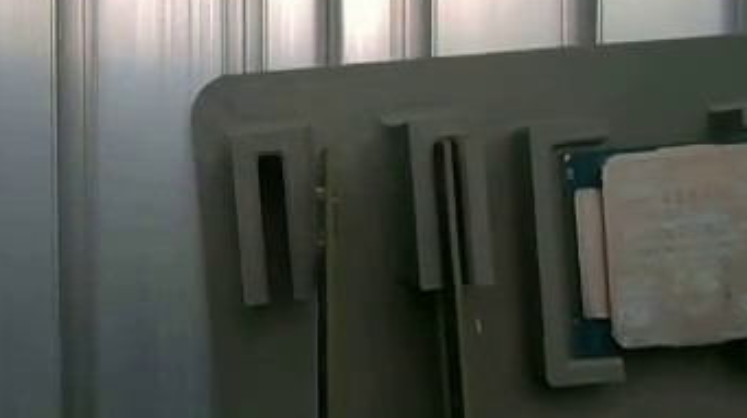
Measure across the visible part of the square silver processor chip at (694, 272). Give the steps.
Physical size ~ 4.3 cm
Opposite edges: (686, 148), (700, 344)
Apparent size = sqrt((700 - 686)**2 + (344 - 148)**2) = 196 px
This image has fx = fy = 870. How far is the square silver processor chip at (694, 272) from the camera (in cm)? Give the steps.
Distance = focal length * physical size / apparent size = 870 * 4.3 / 196 = 19.1 cm
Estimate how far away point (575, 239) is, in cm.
18.7
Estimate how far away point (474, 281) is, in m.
0.174
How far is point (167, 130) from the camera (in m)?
0.201
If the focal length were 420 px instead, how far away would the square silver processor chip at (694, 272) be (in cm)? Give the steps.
Distance = focal length * physical size / apparent size = 420 * 4.3 / 196 = 9.2 cm
